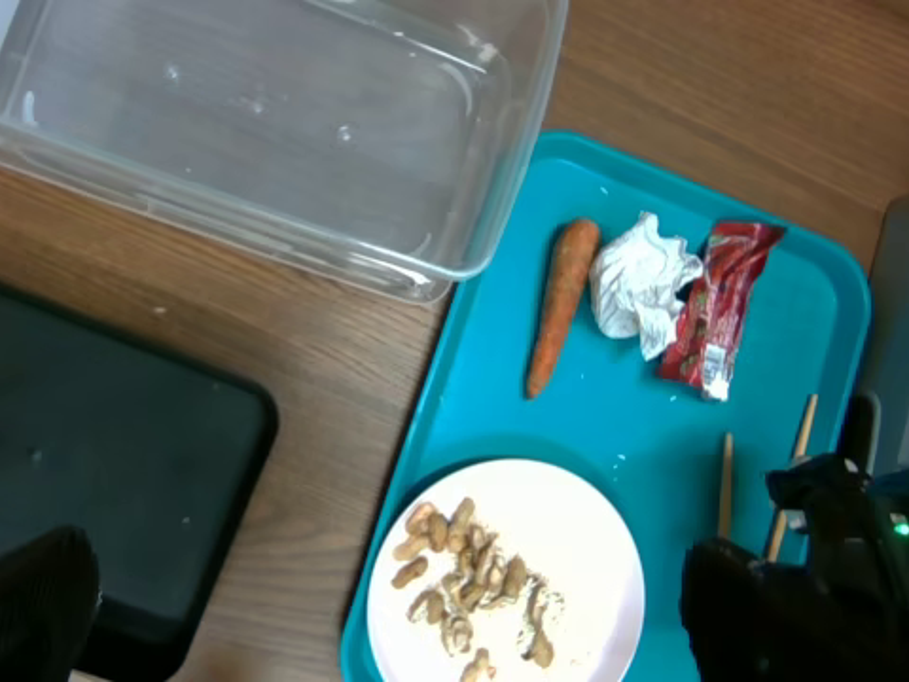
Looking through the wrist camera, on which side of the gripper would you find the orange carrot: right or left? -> Right.
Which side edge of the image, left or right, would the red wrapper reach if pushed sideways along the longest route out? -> Left.
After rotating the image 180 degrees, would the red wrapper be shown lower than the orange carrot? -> No.
